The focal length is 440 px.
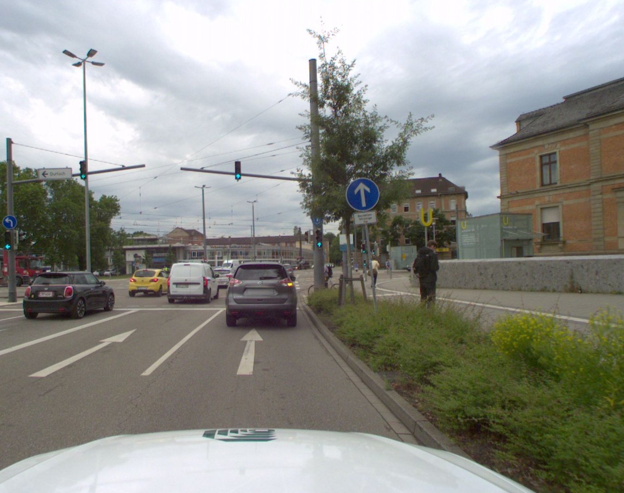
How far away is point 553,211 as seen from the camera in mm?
37969

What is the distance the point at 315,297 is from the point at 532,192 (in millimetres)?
29425

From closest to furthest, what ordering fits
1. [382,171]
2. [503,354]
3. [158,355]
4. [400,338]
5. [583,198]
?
1. [503,354]
2. [400,338]
3. [158,355]
4. [382,171]
5. [583,198]

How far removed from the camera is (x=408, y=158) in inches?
439

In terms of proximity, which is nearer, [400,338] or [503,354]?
[503,354]

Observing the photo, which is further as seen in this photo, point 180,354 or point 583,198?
point 583,198

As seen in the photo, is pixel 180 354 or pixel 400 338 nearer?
pixel 400 338

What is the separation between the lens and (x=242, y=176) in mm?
19818

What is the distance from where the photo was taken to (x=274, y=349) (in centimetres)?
802

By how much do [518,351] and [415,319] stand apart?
121 inches

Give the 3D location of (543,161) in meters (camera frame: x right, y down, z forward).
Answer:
(17.35, -6.49, 38.58)

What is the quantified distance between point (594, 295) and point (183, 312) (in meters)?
13.6

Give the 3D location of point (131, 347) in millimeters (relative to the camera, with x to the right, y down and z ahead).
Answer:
(-3533, 1919, 7974)

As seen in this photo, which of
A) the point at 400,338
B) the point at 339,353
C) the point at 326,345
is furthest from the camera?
the point at 326,345

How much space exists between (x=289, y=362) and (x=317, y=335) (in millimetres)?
2879

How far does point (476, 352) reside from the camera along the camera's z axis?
16.1 feet

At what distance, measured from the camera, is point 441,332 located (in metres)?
6.42

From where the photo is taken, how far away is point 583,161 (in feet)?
119

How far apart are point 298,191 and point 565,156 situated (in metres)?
31.0

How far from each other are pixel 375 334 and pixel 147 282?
55.9 feet

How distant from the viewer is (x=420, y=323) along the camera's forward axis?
23.8 ft

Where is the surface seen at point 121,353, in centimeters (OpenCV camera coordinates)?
(-339, 187, 725)

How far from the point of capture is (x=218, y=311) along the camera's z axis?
48.3 feet
